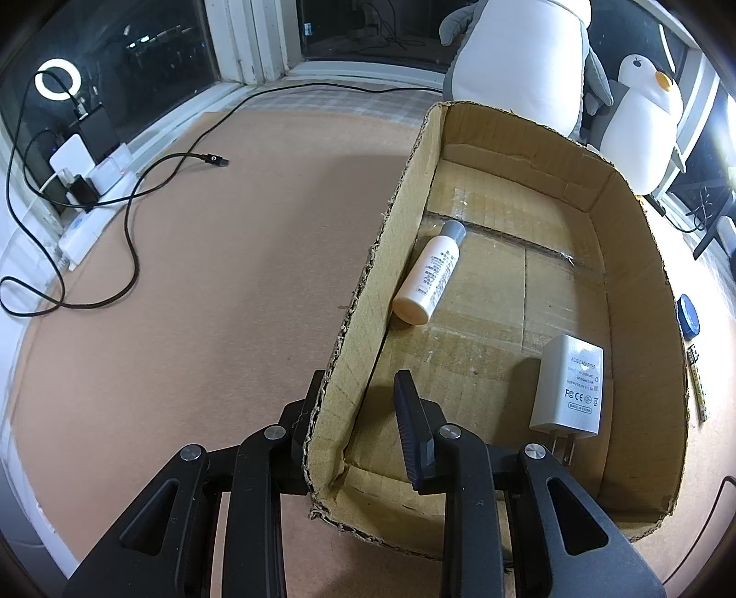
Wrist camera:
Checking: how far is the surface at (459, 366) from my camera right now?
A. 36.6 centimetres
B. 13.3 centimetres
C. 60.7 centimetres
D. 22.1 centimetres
B. 13.3 centimetres
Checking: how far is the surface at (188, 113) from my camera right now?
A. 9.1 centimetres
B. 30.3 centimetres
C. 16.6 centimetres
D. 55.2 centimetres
B. 30.3 centimetres
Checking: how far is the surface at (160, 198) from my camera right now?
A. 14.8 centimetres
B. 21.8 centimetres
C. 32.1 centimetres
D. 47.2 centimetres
B. 21.8 centimetres
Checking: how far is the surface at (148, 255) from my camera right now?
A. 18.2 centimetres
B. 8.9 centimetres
A. 18.2 centimetres
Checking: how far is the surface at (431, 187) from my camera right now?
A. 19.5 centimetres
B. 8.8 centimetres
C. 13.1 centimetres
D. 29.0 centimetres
A. 19.5 centimetres
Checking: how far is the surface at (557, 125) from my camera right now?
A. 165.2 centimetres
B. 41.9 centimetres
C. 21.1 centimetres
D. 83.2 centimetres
C. 21.1 centimetres
